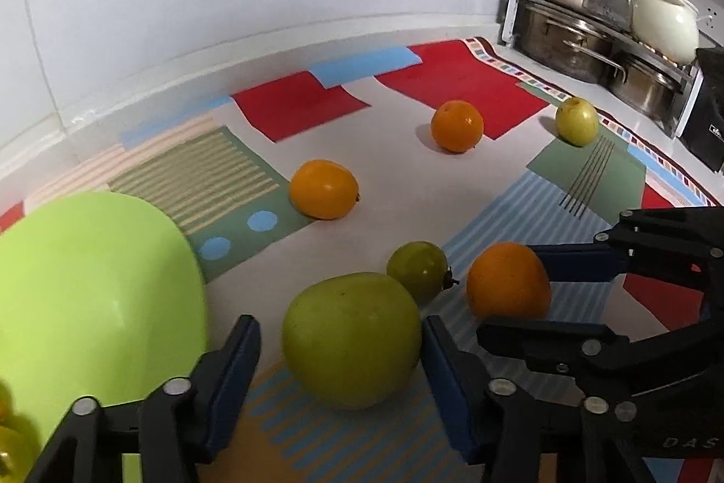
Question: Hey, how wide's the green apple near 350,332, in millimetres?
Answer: about 45 millimetres

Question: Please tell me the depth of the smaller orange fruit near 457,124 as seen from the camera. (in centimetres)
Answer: about 22.4 centimetres

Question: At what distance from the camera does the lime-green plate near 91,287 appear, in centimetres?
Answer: about 14.6 centimetres

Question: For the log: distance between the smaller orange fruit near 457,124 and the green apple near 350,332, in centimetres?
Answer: about 18.7 centimetres

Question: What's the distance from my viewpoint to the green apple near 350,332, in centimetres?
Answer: about 9.5 centimetres

